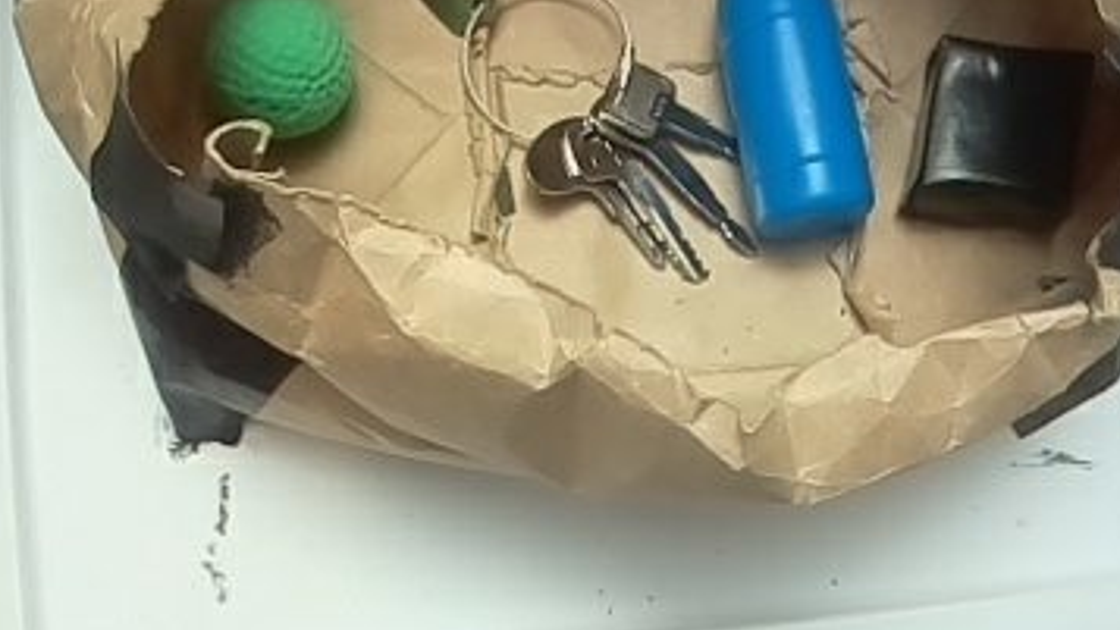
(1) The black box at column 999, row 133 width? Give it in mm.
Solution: 43 mm, roughly.
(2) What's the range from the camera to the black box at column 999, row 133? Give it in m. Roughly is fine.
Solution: 0.28 m.
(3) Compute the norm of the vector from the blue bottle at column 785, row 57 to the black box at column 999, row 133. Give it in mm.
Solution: Estimated: 62 mm.
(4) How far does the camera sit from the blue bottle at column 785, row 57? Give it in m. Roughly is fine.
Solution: I'd estimate 0.28 m.
